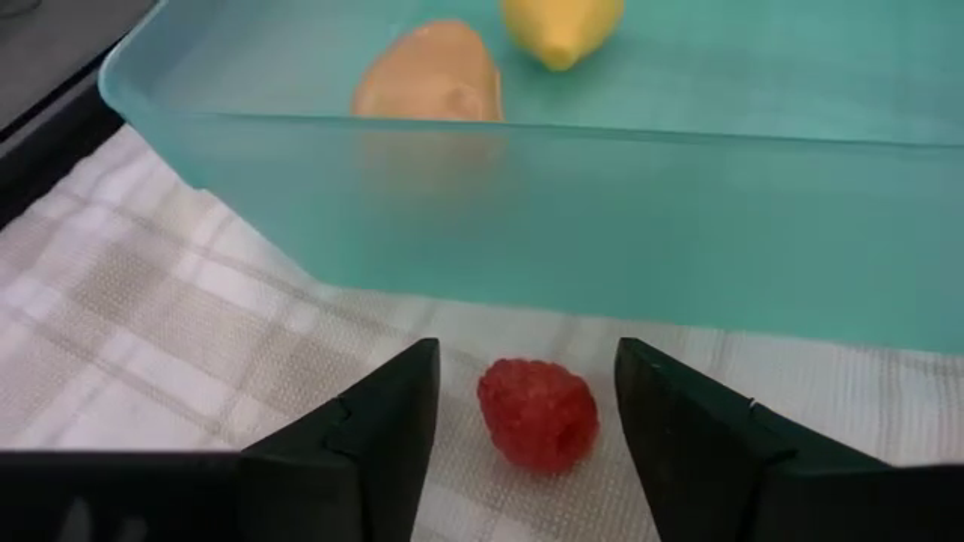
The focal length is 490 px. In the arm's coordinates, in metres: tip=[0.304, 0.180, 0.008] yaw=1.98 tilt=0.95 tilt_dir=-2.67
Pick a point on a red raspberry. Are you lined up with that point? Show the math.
Red raspberry: at (536, 401)
Spot straight below the gripper: (531, 363)
Error right in the image ≈ 0.000 m
Error up in the image ≈ -0.010 m
Image right, in the arm's axes = (cos(yaw), sin(yaw)) = (cos(1.98), sin(1.98)) = (-0.398, 0.917)
Image up, in the arm's axes = (-sin(yaw), cos(yaw)) = (-0.917, -0.398)
Move = error right × image right + error up × image up = 0.000 × (-0.398, 0.917) + (-0.010) × (-0.917, -0.398) = (0.009, 0.004) m
Goal = tip + move = (0.304, 0.180) + (0.009, 0.004) = (0.313, 0.184) m
Length of the move = √(0.009² + 0.004²) = 0.010 m
Lined up (within 0.02 m)? 0.010 < 0.02, so yes
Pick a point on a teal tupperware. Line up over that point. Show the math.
Teal tupperware: at (711, 182)
Spot straight below the gripper: (531, 363)
Error right in the image ≈ 0.029 m
Error up in the image ≈ 0.007 m
Image right, in the arm's axes = (cos(yaw), sin(yaw)) = (cos(1.98), sin(1.98)) = (-0.398, 0.917)
Image up, in the arm's axes = (-sin(yaw), cos(yaw)) = (-0.917, -0.398)
Move = error right × image right + error up × image up = 0.029 × (-0.398, 0.917) + 0.007 × (-0.917, -0.398) = (-0.018, 0.024) m
Goal = tip + move = (0.304, 0.180) + (-0.018, 0.024) = (0.286, 0.204) m
Length of the move = √((-0.018)² + 0.024²) = 0.030 m
Lined up before moving (within 0.02 m)? 0.030 ≥ 0.02, so no
